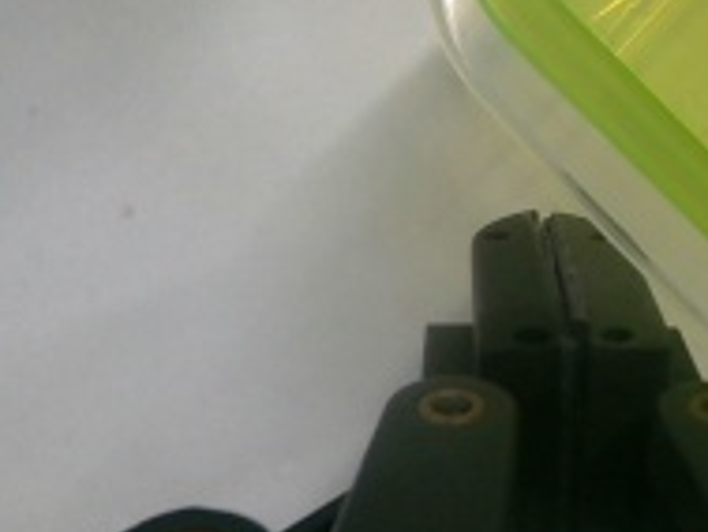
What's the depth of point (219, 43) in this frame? 12.4 centimeters
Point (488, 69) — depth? 11.7 centimeters
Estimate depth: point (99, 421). 11.5 centimeters
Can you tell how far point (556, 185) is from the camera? 11.7 centimeters
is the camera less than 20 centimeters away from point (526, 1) yes
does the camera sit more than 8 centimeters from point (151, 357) yes
